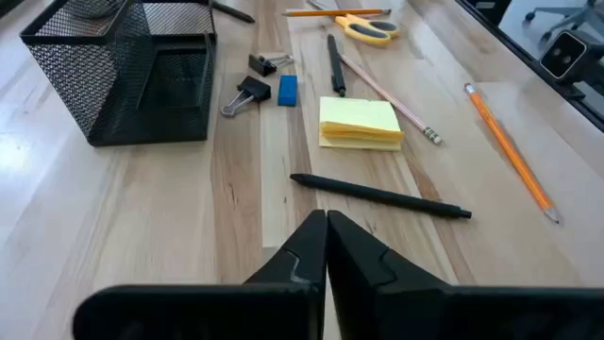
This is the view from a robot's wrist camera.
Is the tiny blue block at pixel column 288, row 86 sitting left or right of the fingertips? Left
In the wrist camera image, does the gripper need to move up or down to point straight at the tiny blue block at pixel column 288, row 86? Up
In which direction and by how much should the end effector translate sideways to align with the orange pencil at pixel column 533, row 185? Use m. Right 0.189 m
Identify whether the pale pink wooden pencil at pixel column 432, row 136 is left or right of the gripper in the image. Right
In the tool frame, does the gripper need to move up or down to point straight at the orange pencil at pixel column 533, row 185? Down
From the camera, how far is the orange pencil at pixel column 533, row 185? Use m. 0.263 m
